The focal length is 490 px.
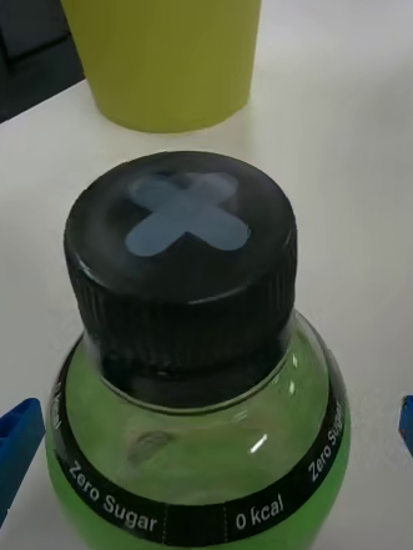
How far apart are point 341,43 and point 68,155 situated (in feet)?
1.173

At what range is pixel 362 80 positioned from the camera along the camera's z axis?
0.507 meters

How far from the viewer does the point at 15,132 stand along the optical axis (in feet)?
1.505

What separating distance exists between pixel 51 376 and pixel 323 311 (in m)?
0.168

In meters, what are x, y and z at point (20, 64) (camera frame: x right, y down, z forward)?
(-0.822, -0.934, 2.185)

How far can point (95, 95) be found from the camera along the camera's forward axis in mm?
463

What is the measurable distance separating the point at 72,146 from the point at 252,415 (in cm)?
40.6

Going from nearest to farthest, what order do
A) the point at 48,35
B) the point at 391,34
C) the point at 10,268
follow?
1. the point at 10,268
2. the point at 391,34
3. the point at 48,35

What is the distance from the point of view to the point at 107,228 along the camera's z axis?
0.062 m

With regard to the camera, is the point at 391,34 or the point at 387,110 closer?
the point at 387,110

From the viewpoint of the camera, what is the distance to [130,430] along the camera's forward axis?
3.08 inches

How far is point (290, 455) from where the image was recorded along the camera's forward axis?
0.082 m

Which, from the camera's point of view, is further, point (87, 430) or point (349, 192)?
point (349, 192)

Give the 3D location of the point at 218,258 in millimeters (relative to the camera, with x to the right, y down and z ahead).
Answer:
(2, -2, 58)

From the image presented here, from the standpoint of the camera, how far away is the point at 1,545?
22.5 cm

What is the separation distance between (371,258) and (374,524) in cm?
17.3

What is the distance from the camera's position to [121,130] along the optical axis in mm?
457

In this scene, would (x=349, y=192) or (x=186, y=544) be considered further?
(x=349, y=192)

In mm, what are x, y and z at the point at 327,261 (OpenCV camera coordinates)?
(84, -10, 336)

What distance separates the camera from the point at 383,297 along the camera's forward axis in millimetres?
313

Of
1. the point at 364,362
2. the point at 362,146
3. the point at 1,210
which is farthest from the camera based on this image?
the point at 362,146

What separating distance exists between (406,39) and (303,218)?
0.362 meters
